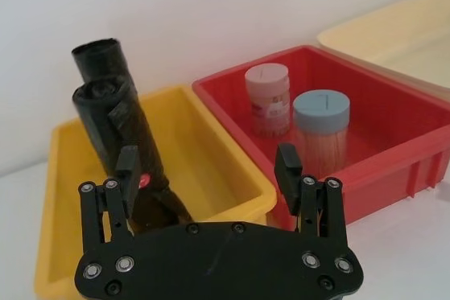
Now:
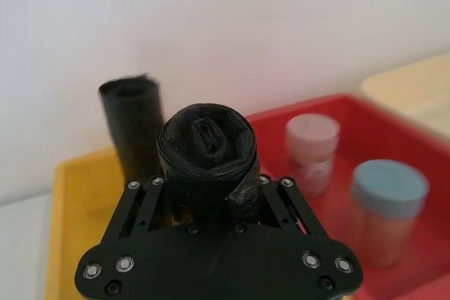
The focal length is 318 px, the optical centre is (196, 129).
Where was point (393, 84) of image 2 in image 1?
[352, 32]
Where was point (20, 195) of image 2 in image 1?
[27, 163]
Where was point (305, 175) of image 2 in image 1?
[265, 116]
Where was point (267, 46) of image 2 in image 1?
[227, 8]
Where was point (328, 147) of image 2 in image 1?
[281, 87]
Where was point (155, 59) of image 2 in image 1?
[126, 29]
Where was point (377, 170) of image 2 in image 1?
[314, 96]
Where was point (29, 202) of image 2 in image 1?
[36, 168]
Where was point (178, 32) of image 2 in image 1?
[143, 3]
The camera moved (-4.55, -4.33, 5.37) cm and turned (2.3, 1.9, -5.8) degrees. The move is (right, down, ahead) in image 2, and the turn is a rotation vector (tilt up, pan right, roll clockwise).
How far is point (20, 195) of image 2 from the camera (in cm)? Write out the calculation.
In image 1: (27, 163)
Lens distortion: small
Without the rotation = (27, 163) rotated by (-2.3, -1.9, 5.8) degrees = (9, 158)
Parallax in y = 158 - 195 = -37 px
Pixels from centre = 158 - 129 = 29 px
Depth = (focal length · move down - pixels from centre · move ahead) / parallax = (318 · (-4.33) - 29 · 5.37) / (-37) = (-1376.94 - 155.73) / (-37) = -1532.67 / (-37) = 41.4 cm
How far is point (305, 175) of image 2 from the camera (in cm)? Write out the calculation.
In image 1: (265, 116)
Lens distortion: small
Without the rotation = (265, 116) rotated by (-2.3, -1.9, 5.8) degrees = (254, 135)
Parallax in x = 254 - 305 = -51 px
Pixels from centre = 254 - 196 = 58 px
Depth = (focal length · move right - pixels from centre · move ahead) / parallax = (318 · (-4.55) - 58 · 5.37) / (-51) = (-1446.9 - 311.46) / (-51) = -1758.36 / (-51) = 34.5 cm
